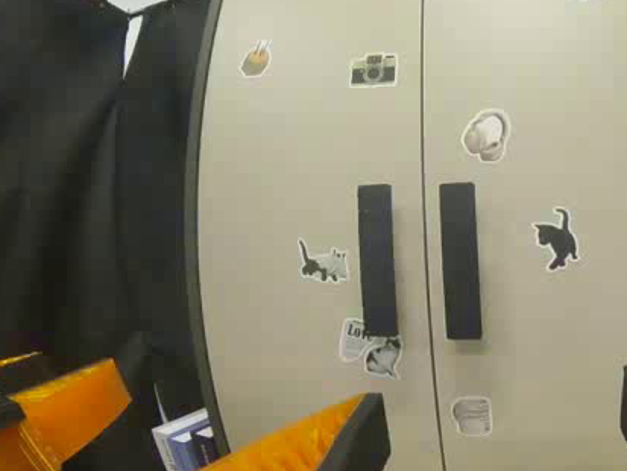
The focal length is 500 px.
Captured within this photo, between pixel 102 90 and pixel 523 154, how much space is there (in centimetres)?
118.5

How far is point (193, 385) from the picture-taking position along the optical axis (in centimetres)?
115.0

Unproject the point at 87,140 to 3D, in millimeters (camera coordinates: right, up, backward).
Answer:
(-622, 248, -1174)

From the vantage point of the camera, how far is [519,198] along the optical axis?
1.281 ft

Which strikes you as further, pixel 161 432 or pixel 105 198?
pixel 105 198

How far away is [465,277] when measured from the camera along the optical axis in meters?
0.388

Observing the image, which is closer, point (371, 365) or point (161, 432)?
point (371, 365)

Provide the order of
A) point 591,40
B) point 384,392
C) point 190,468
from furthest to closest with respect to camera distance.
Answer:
point 190,468 > point 384,392 > point 591,40

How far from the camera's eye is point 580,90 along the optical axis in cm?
36.4

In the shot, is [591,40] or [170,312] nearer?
[591,40]

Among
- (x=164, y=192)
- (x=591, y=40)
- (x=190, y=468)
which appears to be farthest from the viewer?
(x=164, y=192)

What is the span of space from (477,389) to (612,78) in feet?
1.158

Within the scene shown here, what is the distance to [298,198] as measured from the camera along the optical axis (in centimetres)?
48.3

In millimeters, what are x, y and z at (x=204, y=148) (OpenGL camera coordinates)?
(-127, 104, -532)

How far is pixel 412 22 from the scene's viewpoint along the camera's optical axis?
436 mm

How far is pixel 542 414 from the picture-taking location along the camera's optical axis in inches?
15.25

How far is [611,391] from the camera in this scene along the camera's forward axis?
0.358 metres

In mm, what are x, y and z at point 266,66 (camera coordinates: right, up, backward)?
(-61, 202, -502)

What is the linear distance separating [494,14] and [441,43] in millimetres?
63

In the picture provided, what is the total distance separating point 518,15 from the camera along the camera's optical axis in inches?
15.32

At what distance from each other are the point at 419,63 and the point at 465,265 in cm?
22.2

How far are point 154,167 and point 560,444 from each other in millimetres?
1099

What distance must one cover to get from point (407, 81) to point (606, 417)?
0.410 meters
